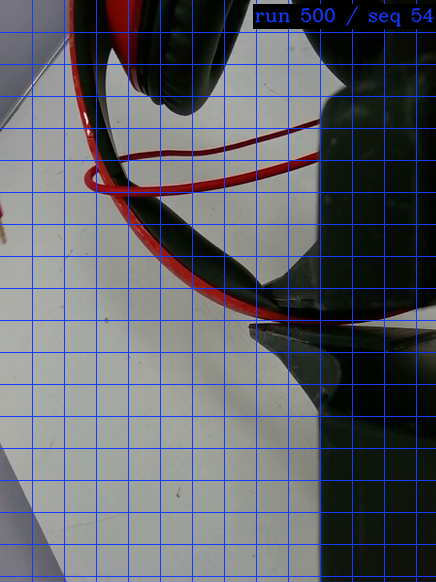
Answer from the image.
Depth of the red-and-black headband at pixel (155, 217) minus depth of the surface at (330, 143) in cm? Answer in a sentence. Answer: The depth of the red-and-black headband at pixel (155, 217) minus the depth of the surface at (330, 143) comes out to 8.5 centimeters.
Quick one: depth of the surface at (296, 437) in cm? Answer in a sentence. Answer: The distance from the camera to the surface at (296, 437) comes out to 32.6 centimeters.
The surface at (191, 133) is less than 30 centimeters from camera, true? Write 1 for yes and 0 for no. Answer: 0
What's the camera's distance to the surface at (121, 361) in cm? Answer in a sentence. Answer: The distance from the camera to the surface at (121, 361) comes out to 40.7 centimeters.
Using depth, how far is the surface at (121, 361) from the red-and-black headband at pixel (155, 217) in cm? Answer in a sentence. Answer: Going straight from the surface at (121, 361) to the red-and-black headband at pixel (155, 217) covers 31.8 centimeters.
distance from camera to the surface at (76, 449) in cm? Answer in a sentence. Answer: Measured from the camera, the surface at (76, 449) is 40.7 centimeters away.
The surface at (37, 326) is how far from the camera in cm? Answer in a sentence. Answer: The surface at (37, 326) lies at roughly 46.3 centimeters from the camera.
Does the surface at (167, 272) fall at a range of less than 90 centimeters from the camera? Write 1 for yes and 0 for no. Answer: 1
